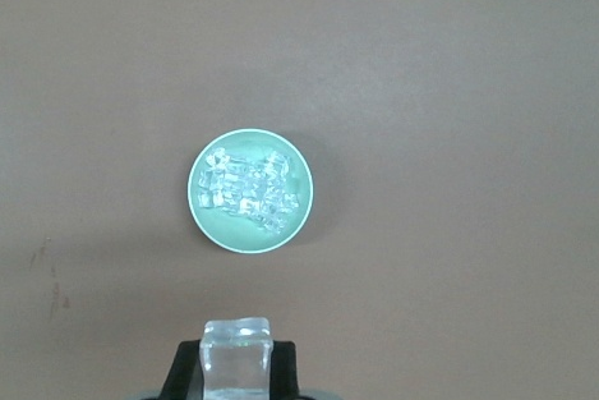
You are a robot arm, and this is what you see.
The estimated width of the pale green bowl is 135mm.
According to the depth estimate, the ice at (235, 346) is 150mm from the camera.
